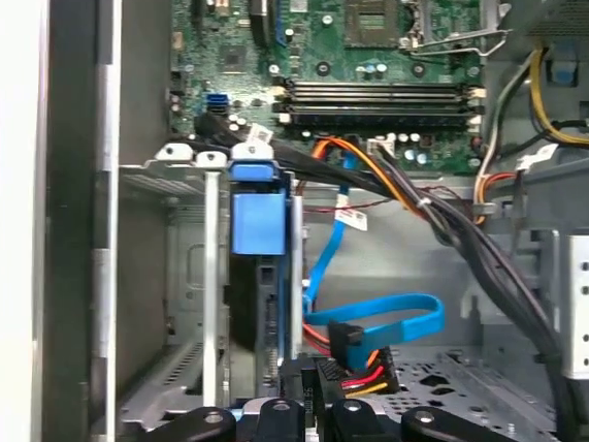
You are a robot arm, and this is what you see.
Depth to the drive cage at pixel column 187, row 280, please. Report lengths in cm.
32.7 cm

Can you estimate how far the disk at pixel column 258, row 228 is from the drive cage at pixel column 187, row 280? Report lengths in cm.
17.3 cm

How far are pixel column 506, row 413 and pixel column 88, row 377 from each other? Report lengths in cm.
21.1 cm

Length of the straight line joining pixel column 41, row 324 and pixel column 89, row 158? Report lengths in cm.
6.8 cm

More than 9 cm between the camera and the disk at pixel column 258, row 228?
yes

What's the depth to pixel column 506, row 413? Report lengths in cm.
22.2 cm

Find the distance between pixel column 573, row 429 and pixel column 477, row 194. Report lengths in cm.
17.1 cm

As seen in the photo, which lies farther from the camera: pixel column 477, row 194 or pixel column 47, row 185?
pixel column 477, row 194

